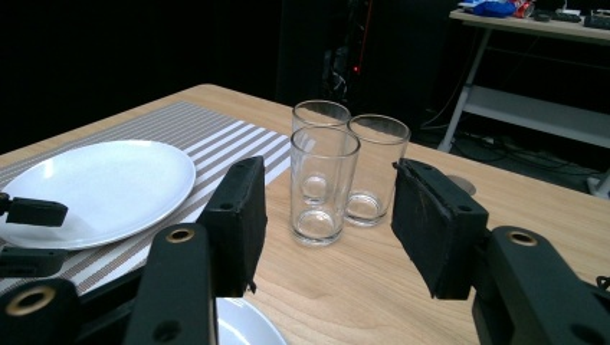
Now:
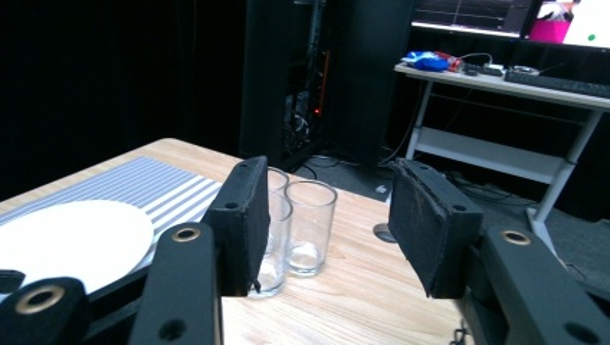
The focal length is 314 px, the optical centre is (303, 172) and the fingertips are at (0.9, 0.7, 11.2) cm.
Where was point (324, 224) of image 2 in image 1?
[386, 175]
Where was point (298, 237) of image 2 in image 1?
[357, 186]
